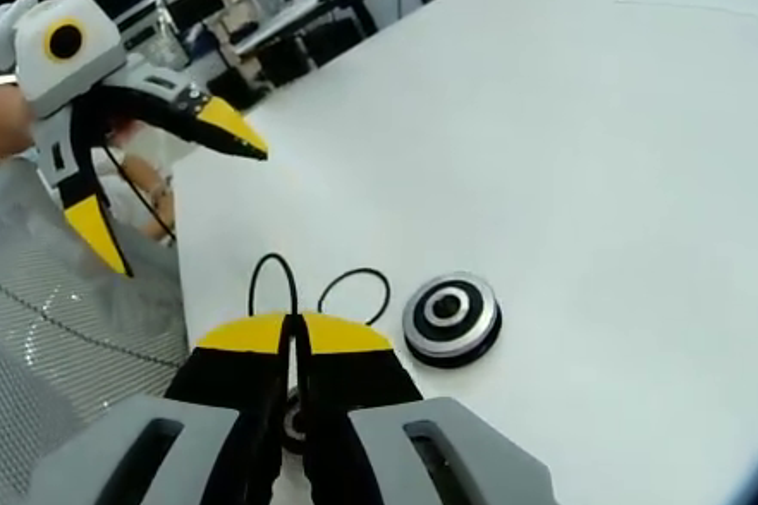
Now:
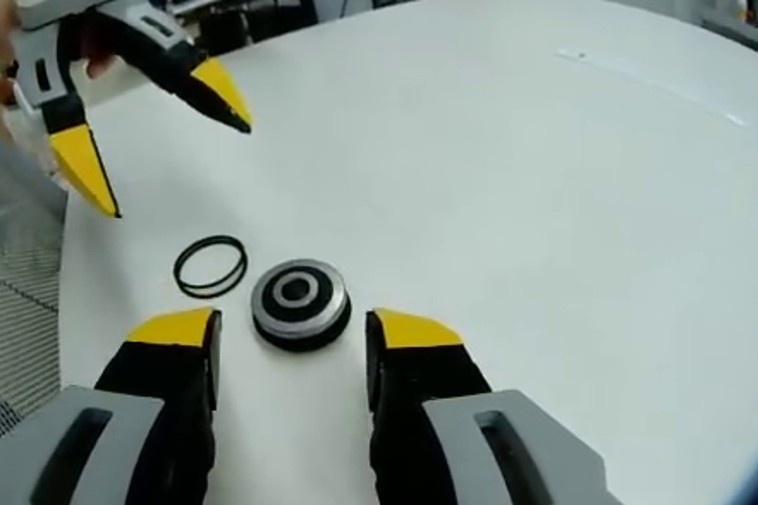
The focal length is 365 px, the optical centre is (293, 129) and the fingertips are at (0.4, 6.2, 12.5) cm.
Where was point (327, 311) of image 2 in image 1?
[480, 325]
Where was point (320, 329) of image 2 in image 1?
[474, 343]
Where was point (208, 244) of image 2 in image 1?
[344, 277]
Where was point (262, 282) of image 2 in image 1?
[411, 303]
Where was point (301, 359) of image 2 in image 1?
[456, 376]
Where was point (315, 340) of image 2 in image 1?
[469, 356]
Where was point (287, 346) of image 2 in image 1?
[442, 364]
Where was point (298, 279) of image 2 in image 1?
[447, 295]
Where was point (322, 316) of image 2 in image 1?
[475, 331]
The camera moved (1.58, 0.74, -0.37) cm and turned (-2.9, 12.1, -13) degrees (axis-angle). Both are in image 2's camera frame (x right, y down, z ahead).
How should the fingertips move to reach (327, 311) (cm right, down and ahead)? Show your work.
Same point in image 1: (480, 325)
Lens distortion: too large to triangulate
Depth by eye ≈ 13.3 cm
Right of the camera ≈ 1.4 cm
Down from the camera ≈ 7.3 cm
From the fingertips = (right, down, depth) - fingertips = (1.4, 7.3, 13.3) - (0.4, 6.2, 12.5) = (1.0, 1.1, 0.8) cm
Between the fingers? maybe
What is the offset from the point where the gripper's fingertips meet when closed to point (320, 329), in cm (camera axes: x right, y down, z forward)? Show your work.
Same point in image 1: (474, 343)
Lens distortion: too large to triangulate
Depth by eye ≈ 12.9 cm
Right of the camera ≈ 1.1 cm
Down from the camera ≈ 7.9 cm
From the fingertips = (right, down, depth) - fingertips = (1.1, 7.9, 12.9) - (0.4, 6.2, 12.5) = (0.7, 1.7, 0.4) cm
Between the fingers? maybe
